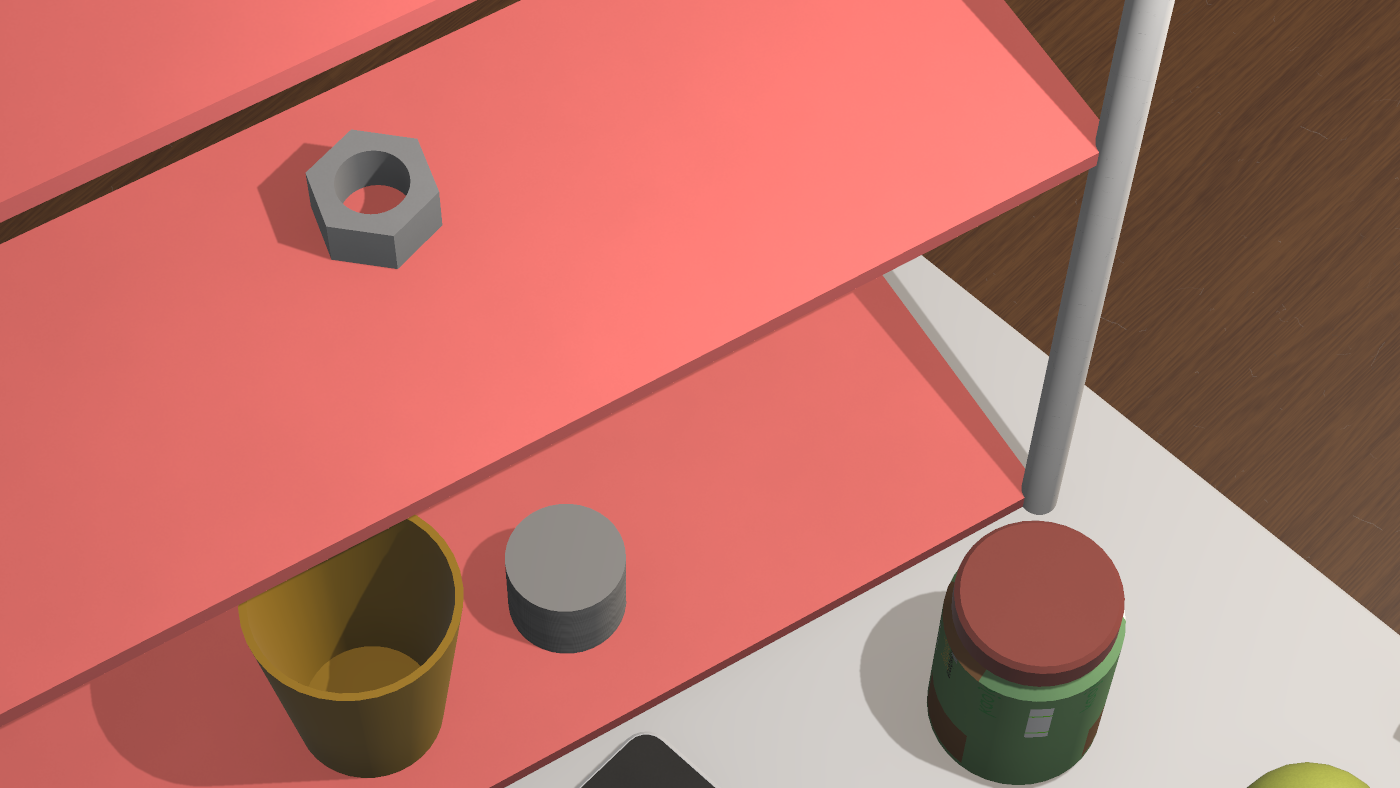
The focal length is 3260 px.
Q: camera to the jar at pixel 1026,652 distance pls
1) 77 centimeters
2) 117 centimeters
A: 2
Q: camera to the cup at pixel 363,647 distance pls
1) 79 centimeters
2) 127 centimeters
A: 2
Q: camera to the cylinder at pixel 566,578 distance pls
1) 51 centimeters
2) 80 centimeters
3) 125 centimeters
A: 3
Q: camera to the spot at 1393,648 distance pls
1) 71 centimeters
2) 129 centimeters
A: 2
